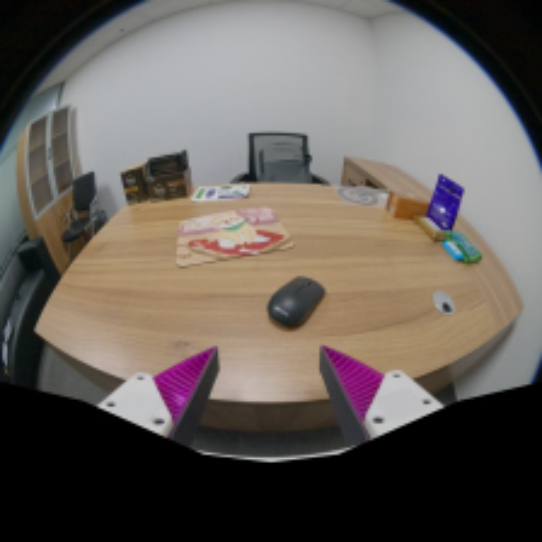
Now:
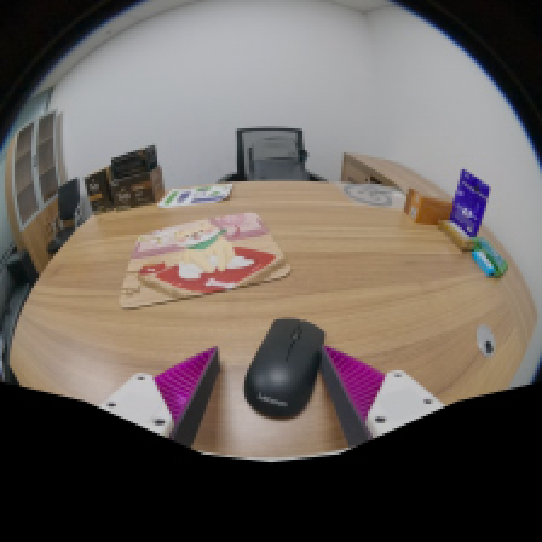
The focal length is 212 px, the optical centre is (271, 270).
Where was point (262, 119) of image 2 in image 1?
[271, 124]
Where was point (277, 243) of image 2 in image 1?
[285, 228]
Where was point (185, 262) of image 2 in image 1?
[222, 238]
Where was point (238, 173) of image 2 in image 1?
[249, 173]
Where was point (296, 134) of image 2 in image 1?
[301, 139]
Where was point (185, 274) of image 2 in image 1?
[223, 245]
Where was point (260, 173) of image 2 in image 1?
[269, 173]
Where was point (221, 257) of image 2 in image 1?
[247, 236]
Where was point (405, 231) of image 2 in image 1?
[382, 223]
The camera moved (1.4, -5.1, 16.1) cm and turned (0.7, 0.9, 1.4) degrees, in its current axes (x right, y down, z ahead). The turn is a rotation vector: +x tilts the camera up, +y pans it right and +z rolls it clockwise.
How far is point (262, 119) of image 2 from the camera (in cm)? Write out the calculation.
Match in image 1: (271, 124)
Lens distortion: too large to triangulate
Estimated depth ≈ 134.5 cm
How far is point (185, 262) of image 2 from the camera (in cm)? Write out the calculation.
Match in image 1: (222, 238)
Lens distortion: too large to triangulate
Estimated depth ≈ 31.3 cm
